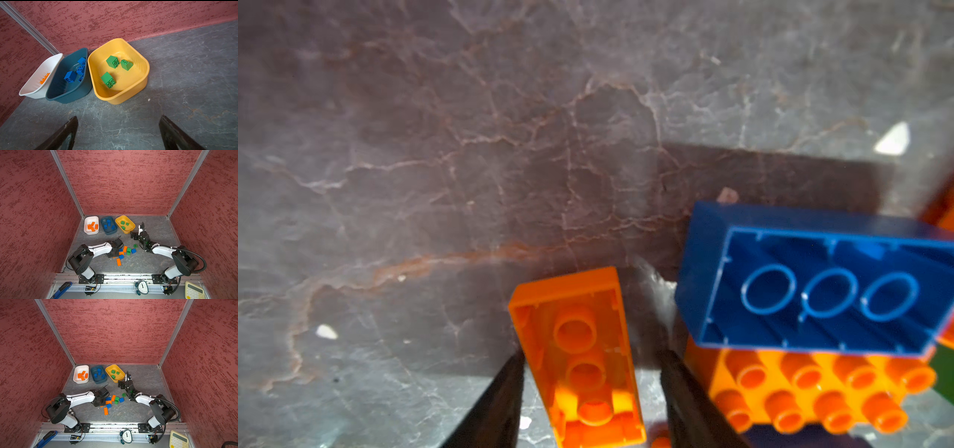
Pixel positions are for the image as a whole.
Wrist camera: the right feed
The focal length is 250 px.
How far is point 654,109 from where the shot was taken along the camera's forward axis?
0.07 metres

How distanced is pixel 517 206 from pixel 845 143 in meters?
0.10

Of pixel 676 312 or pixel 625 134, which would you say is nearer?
pixel 625 134

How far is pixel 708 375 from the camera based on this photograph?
75 mm

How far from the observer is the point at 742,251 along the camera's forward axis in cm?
6.3

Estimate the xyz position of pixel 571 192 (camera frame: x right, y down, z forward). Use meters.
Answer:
(-0.007, -0.008, 0.075)

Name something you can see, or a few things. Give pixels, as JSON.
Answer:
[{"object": "upturned orange lego", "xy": [579, 330]}]

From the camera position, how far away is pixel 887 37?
0.209 ft

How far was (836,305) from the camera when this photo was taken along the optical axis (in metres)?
0.07

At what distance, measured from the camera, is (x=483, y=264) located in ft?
0.27

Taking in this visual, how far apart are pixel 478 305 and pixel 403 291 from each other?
0.03 meters

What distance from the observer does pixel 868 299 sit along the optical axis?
6.4 centimetres

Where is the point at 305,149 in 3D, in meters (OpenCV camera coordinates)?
(-0.080, -0.019, 0.069)

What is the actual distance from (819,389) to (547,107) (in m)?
0.11

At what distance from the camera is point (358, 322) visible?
88mm

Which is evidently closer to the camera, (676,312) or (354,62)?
(354,62)

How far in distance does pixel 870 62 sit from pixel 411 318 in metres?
0.15
